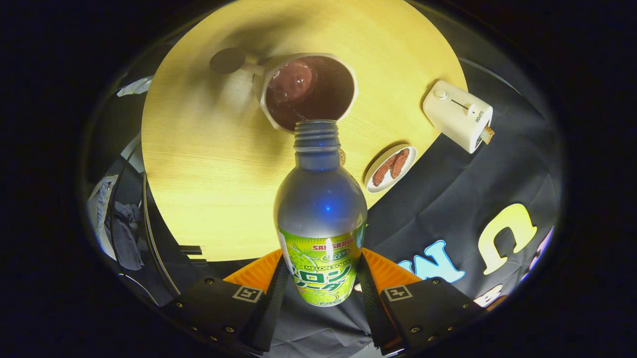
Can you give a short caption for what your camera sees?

A gripper holds an open drink bottle near a container on a round wooden table.

What is the distance between the camera and the cup at [306, 92], in cm? Round it. Tell me briefly.

Close to 19 cm.

Along the viewing direction, how far away is the surface at [233, 192], in cm? Round it. Tell me briefly.

Depth: 28 cm.

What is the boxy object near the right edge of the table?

It looks like a toaster.

Can you tell how far the bottle at [320, 208] is from the camera, in cm? Round it. Tell me briefly.

8 cm, roughly.

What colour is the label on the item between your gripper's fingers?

The label is mostly green.

